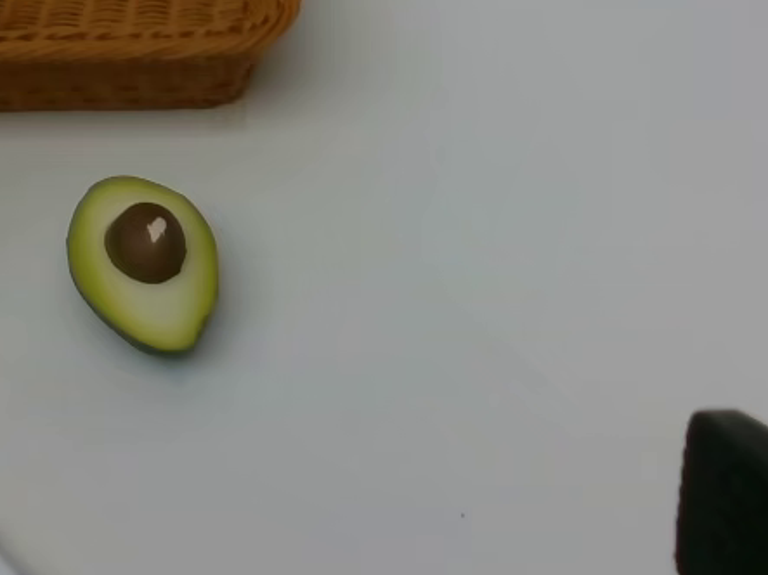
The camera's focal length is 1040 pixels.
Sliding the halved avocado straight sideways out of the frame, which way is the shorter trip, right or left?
Left
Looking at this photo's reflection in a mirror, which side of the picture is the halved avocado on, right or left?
Right
